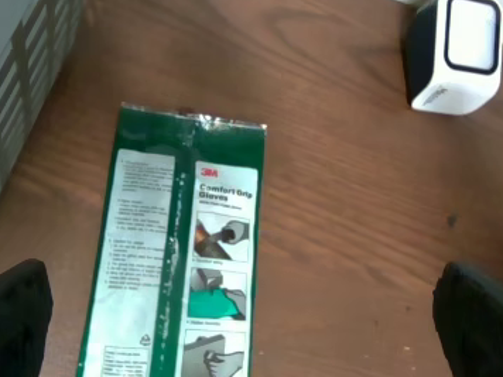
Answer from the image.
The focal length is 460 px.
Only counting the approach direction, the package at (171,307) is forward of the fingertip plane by 205 mm.
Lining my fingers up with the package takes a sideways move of 57 mm to the left.
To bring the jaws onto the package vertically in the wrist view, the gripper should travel 234 mm down.
